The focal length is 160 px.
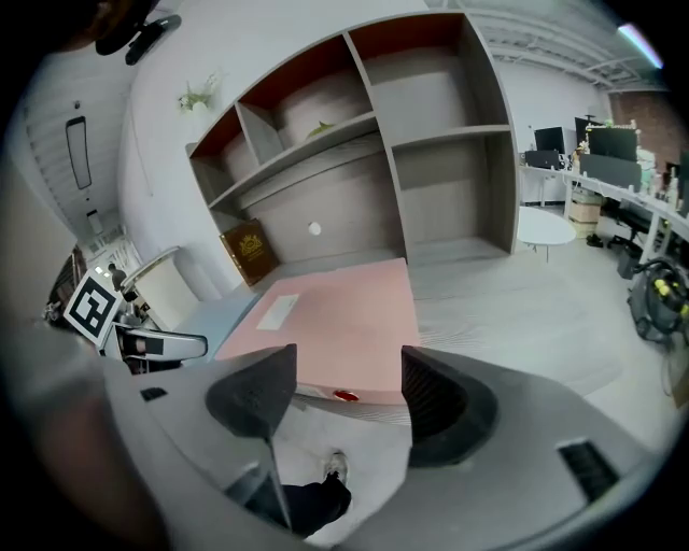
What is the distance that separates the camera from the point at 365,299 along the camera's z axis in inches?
9.40

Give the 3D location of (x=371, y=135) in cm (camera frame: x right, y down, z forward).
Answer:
(5.9, -33.4, 33.1)

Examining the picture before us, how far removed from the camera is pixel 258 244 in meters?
0.587

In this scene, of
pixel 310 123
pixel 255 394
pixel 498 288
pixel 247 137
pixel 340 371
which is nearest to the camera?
pixel 255 394

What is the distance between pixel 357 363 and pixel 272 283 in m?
0.468

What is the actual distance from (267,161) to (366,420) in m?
0.518

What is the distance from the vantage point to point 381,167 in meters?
0.383

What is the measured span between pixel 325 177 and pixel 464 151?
381 millimetres

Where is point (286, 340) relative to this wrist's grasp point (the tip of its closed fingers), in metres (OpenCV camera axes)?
(-0.060, 0.024, 0.057)

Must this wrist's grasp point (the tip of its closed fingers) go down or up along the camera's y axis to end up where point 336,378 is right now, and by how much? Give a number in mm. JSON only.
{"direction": "down", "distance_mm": 57}

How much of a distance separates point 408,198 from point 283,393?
471 mm

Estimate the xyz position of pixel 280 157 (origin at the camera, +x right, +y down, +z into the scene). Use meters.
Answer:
(-0.156, -0.259, 0.314)

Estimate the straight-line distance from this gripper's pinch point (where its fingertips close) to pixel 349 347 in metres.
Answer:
0.078

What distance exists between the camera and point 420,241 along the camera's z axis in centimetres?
46.2

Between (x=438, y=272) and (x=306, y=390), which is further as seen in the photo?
(x=438, y=272)

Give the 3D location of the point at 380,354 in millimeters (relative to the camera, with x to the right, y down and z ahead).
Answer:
(34, 88, 157)

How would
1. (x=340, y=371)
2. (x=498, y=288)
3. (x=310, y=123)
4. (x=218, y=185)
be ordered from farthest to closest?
(x=218, y=185)
(x=310, y=123)
(x=498, y=288)
(x=340, y=371)

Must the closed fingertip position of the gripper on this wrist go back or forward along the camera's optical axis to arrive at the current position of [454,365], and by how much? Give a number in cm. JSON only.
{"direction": "back", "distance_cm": 5.1}

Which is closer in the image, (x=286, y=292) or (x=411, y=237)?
(x=286, y=292)

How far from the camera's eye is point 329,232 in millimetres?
538

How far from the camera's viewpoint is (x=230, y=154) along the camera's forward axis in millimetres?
454

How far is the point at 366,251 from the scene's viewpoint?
20.47 inches

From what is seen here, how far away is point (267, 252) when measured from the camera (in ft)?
2.046

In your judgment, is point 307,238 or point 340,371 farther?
point 307,238

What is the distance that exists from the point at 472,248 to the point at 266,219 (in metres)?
0.683

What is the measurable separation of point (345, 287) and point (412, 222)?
0.301m

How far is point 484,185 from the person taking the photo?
32.1 centimetres
